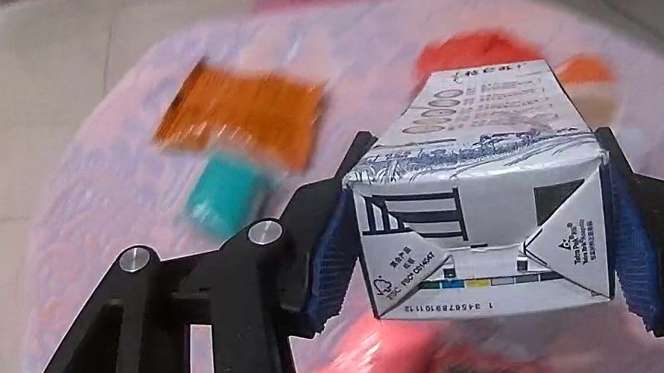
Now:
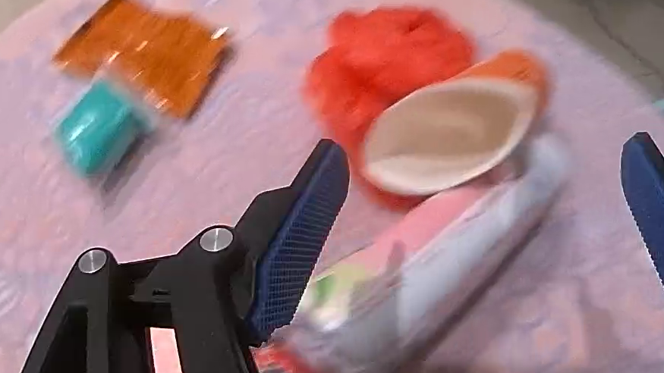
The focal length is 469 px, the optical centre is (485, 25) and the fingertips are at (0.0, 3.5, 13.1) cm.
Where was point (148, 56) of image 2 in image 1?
[251, 120]
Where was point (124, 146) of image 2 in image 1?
[256, 207]
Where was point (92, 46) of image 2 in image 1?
[189, 121]
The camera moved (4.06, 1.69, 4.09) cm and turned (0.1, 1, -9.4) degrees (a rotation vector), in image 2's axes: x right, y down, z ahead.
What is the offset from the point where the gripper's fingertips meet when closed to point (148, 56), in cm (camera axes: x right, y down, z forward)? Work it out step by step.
Same point in image 1: (251, 120)
Lens distortion: too large to triangulate
Depth ≈ 23.3 cm
Right of the camera ≈ -20.8 cm
Down from the camera ≈ 1.9 cm
Offset = (right, down, depth) - fingertips = (-20.8, 1.9, 23.3) - (0.0, 3.5, 13.1) = (-20.8, -1.6, 10.2) cm
Between the fingers? no
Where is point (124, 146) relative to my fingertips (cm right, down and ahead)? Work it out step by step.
Same point in image 1: (256, 207)
Lens distortion: too large to triangulate
Depth ≈ 18.4 cm
Right of the camera ≈ -18.9 cm
Down from the camera ≈ 6.3 cm
Offset = (right, down, depth) - fingertips = (-18.9, 6.3, 18.4) - (0.0, 3.5, 13.1) = (-18.9, 2.8, 5.3) cm
Between the fingers? no
